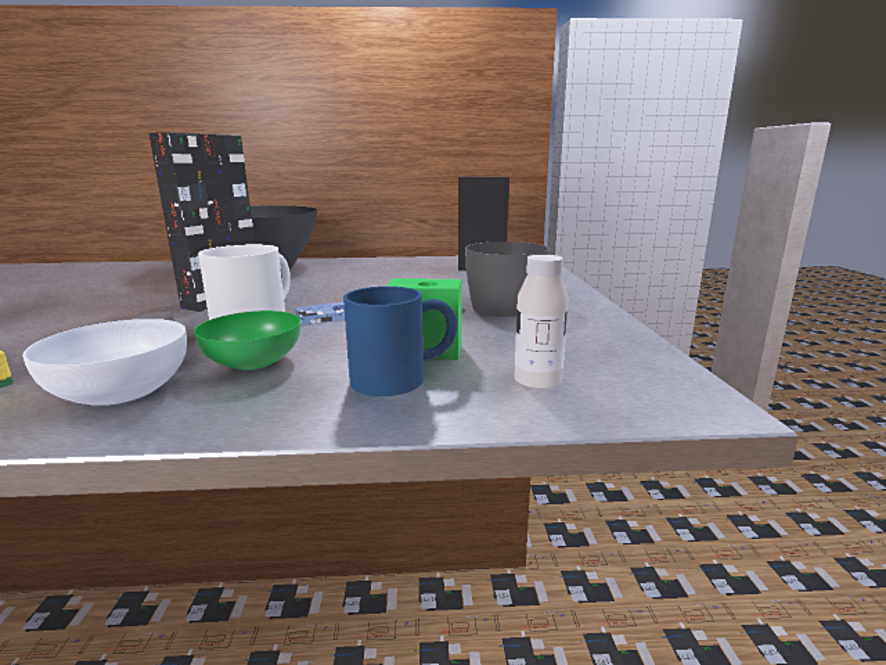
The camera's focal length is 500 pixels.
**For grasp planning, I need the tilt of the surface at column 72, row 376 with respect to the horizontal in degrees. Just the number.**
84

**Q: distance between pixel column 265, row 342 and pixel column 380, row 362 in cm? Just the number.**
12

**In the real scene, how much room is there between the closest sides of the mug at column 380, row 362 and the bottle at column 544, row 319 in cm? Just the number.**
6

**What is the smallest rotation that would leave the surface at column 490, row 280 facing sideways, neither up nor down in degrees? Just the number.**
6

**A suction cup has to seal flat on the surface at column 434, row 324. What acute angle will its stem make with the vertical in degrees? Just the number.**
90

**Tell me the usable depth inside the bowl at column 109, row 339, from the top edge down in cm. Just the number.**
5

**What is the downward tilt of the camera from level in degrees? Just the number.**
19

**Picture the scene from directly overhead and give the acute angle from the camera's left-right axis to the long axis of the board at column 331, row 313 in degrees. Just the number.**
24

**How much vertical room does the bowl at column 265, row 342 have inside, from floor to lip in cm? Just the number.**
4

